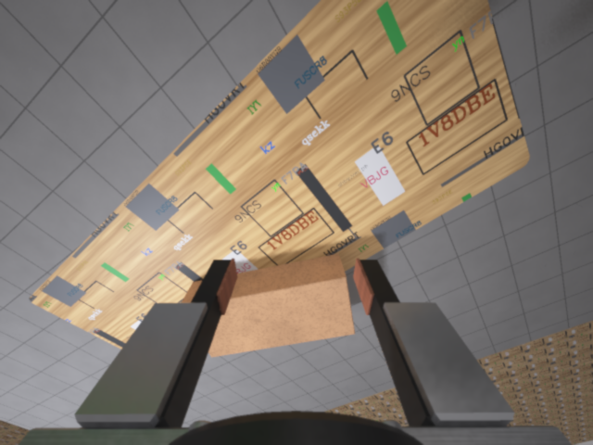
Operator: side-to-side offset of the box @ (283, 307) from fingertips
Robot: Left 1.3 centimeters.
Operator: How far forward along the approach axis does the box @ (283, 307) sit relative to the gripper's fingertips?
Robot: 8.6 centimeters.
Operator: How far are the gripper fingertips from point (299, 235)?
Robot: 14.4 centimeters.
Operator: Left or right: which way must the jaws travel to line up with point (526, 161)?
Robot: Right.
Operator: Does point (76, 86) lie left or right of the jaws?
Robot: Left.
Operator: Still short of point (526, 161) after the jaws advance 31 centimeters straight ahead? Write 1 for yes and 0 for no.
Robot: 0
